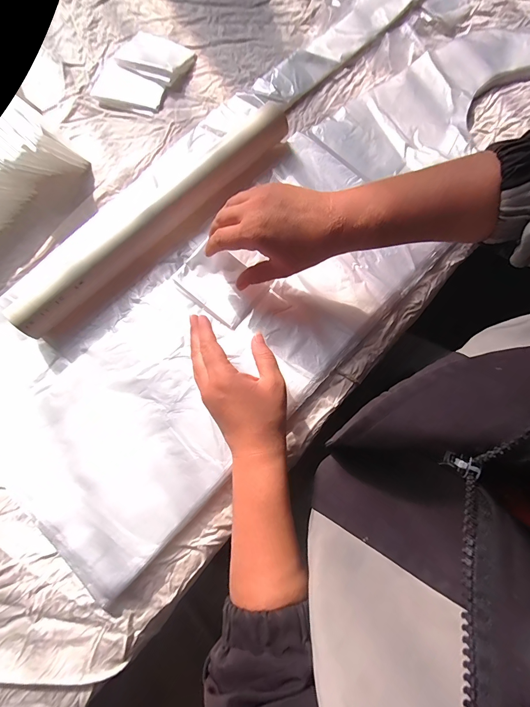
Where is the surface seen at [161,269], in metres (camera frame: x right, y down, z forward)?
(-0.116, -0.094, 0.361)

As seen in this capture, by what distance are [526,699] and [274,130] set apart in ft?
1.488

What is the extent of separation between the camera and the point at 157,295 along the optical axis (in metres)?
0.353

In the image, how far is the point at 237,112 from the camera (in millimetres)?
400

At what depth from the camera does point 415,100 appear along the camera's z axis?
15.84 inches

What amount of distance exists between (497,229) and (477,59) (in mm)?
332

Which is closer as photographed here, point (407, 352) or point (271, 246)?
point (271, 246)

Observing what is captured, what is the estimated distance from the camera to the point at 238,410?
271mm

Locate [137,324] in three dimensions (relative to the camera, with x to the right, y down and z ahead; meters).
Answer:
(-0.137, -0.031, 0.348)

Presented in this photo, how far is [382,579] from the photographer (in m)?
0.174

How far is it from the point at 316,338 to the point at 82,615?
34.1cm

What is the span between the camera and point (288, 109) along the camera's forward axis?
0.415 meters

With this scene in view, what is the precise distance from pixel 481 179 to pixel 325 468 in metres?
0.245

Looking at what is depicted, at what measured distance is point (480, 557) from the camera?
11.9 cm

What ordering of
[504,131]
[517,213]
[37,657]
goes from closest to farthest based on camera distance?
[517,213], [37,657], [504,131]

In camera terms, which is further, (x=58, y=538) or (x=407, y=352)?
(x=407, y=352)

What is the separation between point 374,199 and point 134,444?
31.1 cm

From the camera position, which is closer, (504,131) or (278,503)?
(278,503)

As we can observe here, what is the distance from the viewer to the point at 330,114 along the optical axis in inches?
16.39

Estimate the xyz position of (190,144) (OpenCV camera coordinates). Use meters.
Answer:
(-0.090, -0.252, 0.391)

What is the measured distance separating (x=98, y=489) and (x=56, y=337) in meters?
0.163

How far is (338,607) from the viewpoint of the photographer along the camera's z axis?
17.4 cm

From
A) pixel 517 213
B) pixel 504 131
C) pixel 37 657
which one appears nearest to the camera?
pixel 517 213
